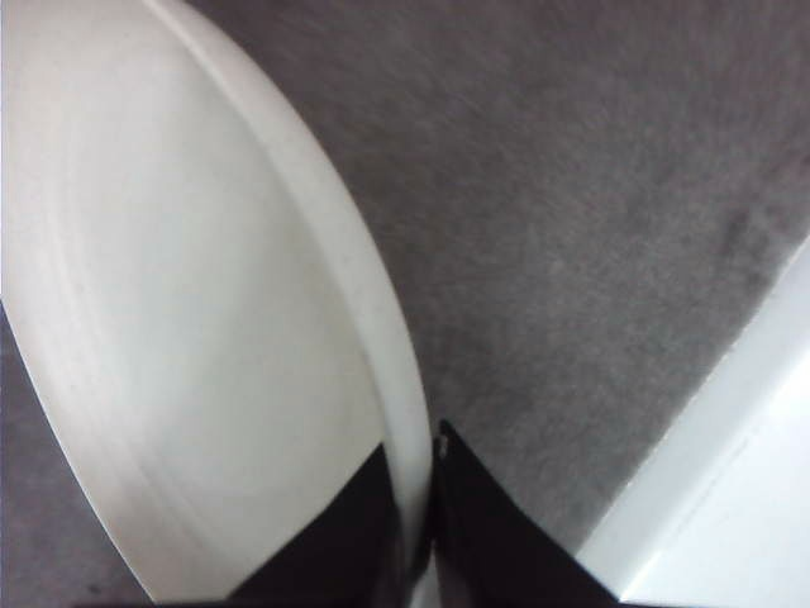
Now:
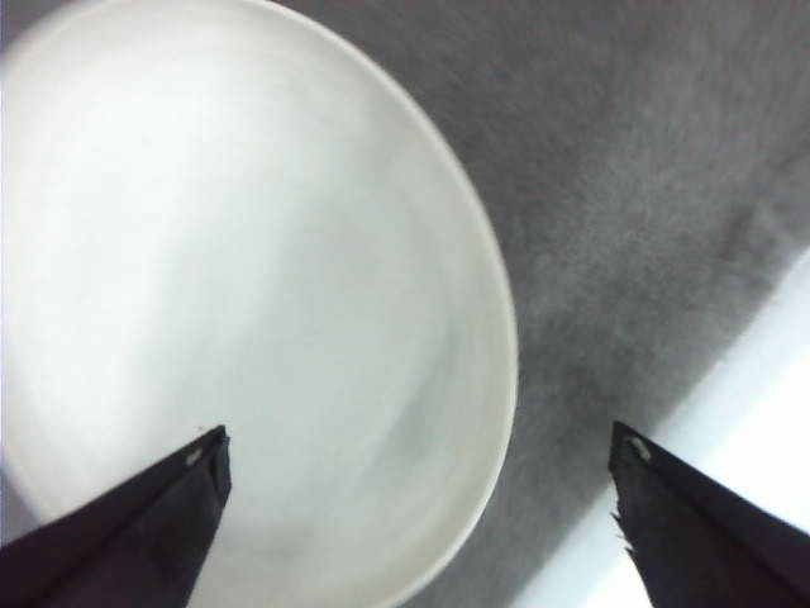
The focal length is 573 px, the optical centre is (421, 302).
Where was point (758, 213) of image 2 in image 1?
[752, 215]
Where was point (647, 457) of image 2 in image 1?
on the gripper
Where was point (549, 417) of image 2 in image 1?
[569, 412]
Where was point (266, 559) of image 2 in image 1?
hidden
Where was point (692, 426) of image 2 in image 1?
[703, 414]
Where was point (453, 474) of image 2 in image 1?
hidden
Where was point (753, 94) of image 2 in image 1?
[742, 110]
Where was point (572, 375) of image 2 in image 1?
[589, 372]
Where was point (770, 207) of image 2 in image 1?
[762, 209]
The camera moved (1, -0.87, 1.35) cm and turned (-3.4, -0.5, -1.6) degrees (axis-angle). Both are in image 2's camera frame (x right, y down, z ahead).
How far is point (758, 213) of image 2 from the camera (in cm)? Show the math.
Match in image 1: (752, 215)
Lens distortion: small
Corrected for the turn = (752, 215) rotated by (3.4, 0.5, 1.6) degrees = (765, 189)
Disparity in y = 189 - 213 = -24 px
Pixels from centre = 189 - 302 = -113 px
Depth = (focal length × move down - pixels from centre × move ahead) / disparity = (573 × (-0.87) - (-113) × 1.35) / (-24) = (-498.51 - (-152.55)) / (-24) = -345.96 / (-24) = 14.4 cm
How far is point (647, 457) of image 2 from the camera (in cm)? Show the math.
Match in image 1: it moves with the camera, so can't triangulate
Estimated depth ≈ 10.9 cm
